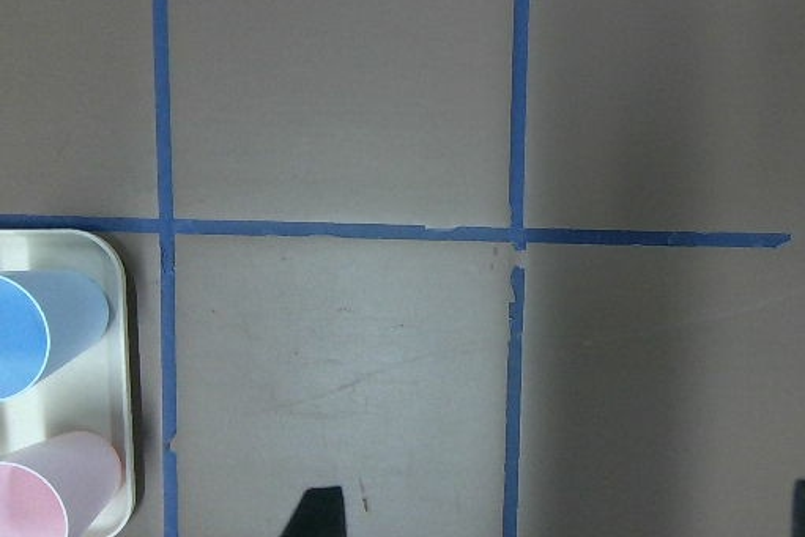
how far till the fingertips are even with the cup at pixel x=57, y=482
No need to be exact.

0.26 meters

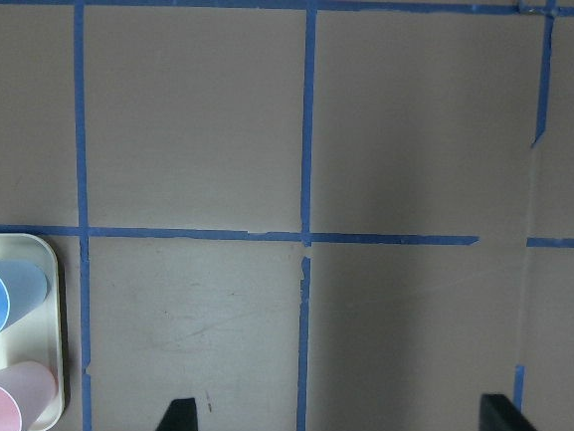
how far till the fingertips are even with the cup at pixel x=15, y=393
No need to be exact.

0.26 meters

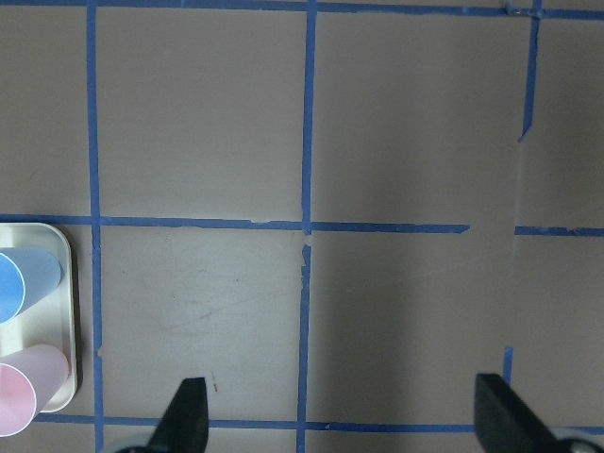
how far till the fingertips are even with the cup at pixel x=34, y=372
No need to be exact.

0.27 meters

